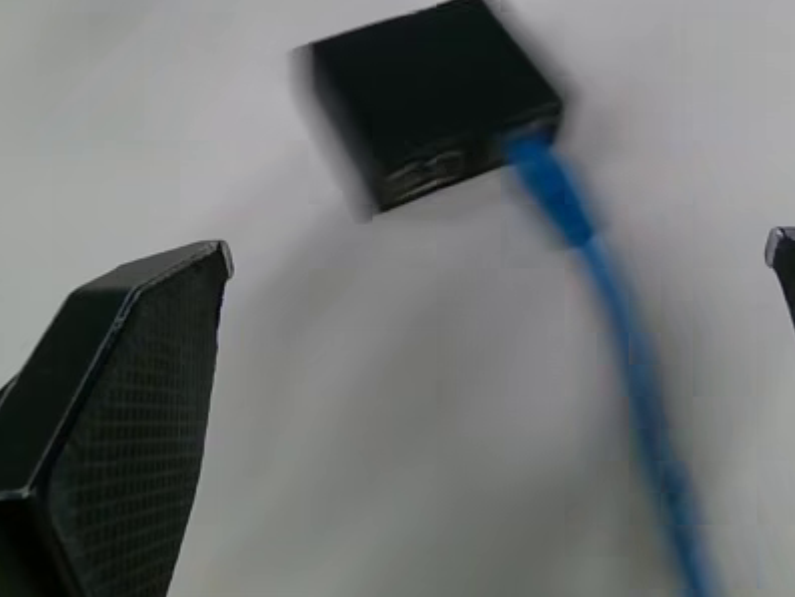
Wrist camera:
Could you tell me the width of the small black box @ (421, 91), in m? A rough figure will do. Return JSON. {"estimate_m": 0.05}
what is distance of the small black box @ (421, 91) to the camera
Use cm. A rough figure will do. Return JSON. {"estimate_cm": 19}
